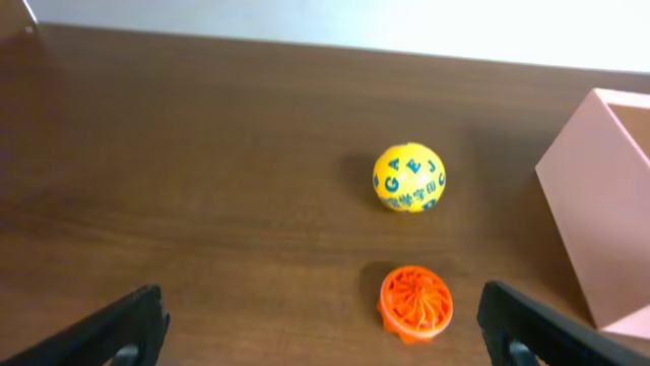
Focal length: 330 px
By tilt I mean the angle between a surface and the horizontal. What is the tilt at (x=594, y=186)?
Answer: ~89°.
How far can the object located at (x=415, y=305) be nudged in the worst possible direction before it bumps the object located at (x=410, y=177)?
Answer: ~5.4 cm.
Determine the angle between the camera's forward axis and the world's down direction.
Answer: ~43°.
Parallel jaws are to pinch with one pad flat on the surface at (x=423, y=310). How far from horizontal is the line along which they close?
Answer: ~80°.
